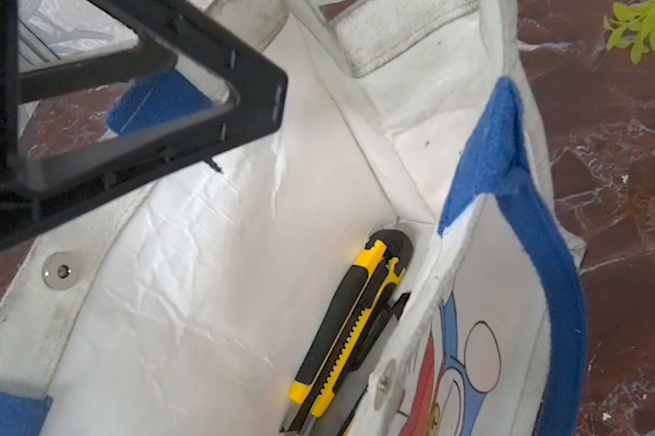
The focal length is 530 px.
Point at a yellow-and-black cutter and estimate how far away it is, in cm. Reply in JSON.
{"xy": [378, 270], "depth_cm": 38.6}
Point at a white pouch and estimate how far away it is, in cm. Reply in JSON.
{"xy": [383, 138], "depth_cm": 26.2}
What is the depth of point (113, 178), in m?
0.116
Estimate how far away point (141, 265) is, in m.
0.250
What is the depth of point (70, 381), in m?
0.220
